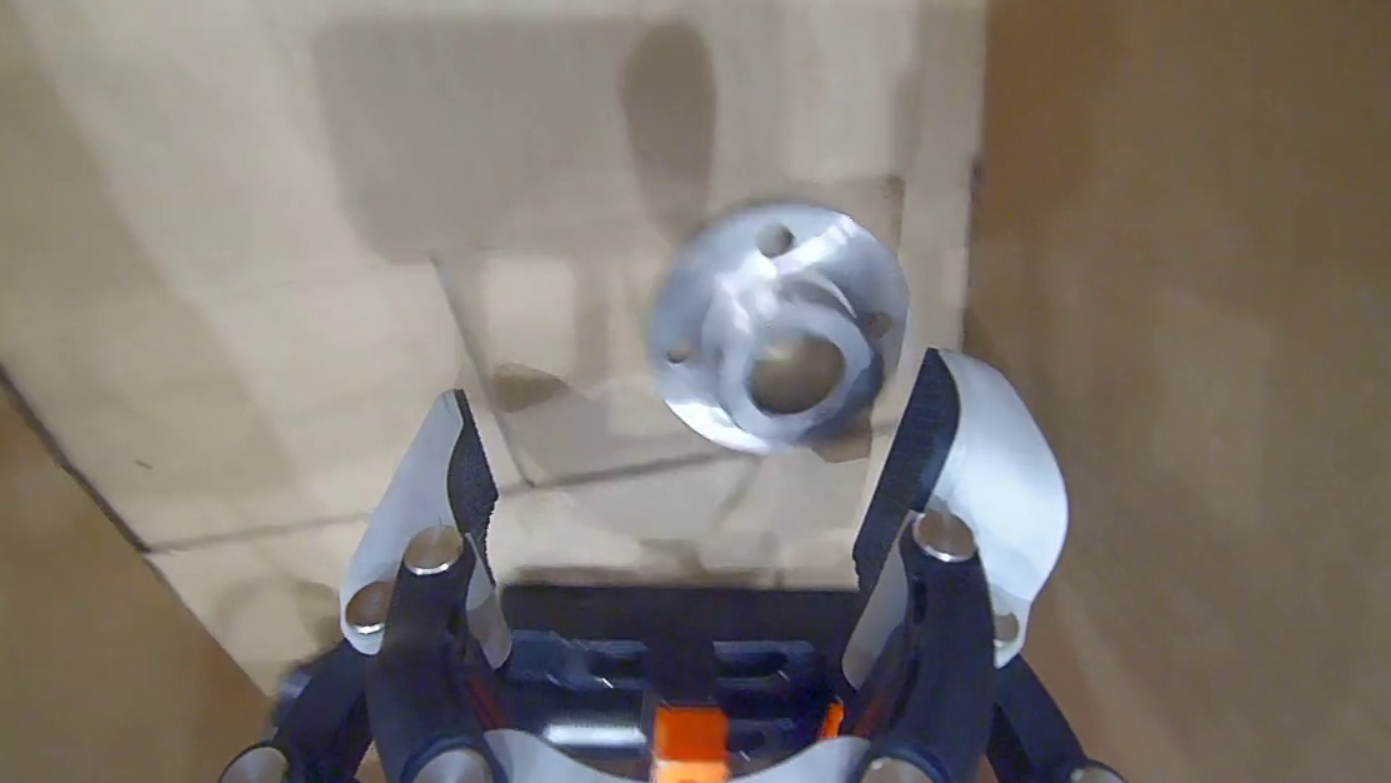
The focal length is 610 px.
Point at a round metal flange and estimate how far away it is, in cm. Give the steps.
Position in the image: (777, 318)
Endpoints: (702, 433), (852, 219)
Span in the image = sqrt((852 - 702)^2 + (433 - 219)^2) = 261 px
Physical span ≈ 5.9 cm
Distance = focal length * physical span / span in the image = 610 * 5.9 / 261 = 13.8 cm
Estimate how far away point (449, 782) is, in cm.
5.8
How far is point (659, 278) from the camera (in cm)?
13.0
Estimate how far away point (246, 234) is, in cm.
11.8
